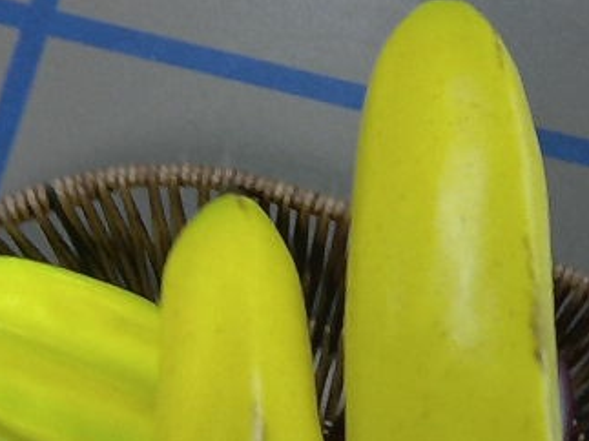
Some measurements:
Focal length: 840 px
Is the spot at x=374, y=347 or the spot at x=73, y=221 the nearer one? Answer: Of the spot at x=73, y=221 and the spot at x=374, y=347, the one nearer the lens is the spot at x=374, y=347.
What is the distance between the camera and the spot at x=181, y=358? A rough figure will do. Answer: The camera is separated from the spot at x=181, y=358 by 7 inches.
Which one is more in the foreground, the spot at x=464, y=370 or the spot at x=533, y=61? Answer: When the spot at x=464, y=370 and the spot at x=533, y=61 are compared by distance to the camera, the closer is the spot at x=464, y=370.
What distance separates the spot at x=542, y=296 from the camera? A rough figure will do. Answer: The spot at x=542, y=296 appears at a camera distance of 5 inches.
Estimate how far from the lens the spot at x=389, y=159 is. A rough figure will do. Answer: The distance from the camera to the spot at x=389, y=159 comes out to 5 inches.
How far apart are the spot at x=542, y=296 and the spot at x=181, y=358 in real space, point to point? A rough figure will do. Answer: Taking depth into account, the spot at x=542, y=296 and the spot at x=181, y=358 are 4 inches apart.
